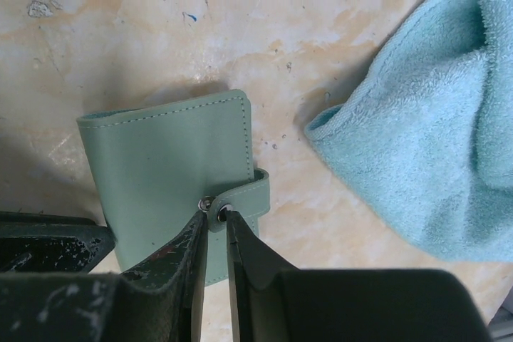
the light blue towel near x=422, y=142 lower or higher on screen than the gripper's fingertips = higher
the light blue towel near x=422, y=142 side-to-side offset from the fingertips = right: 12 centimetres
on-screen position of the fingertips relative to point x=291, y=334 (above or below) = above
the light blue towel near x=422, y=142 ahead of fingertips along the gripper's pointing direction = 5 centimetres
